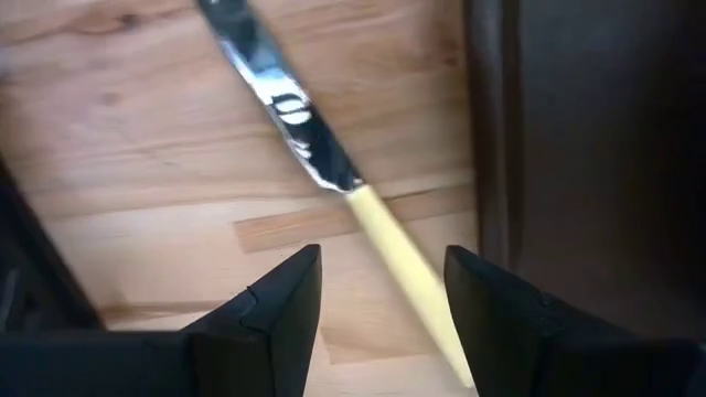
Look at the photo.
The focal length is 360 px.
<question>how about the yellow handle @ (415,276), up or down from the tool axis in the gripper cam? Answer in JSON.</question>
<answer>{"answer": "down"}</answer>
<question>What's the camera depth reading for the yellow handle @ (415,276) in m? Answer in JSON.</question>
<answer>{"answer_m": 0.152}</answer>
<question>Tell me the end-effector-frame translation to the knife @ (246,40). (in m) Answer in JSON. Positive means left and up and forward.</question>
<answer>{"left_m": 0.047, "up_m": 0.066, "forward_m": 0.034}</answer>
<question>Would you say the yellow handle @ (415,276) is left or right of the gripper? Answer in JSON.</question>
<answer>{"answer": "right"}</answer>
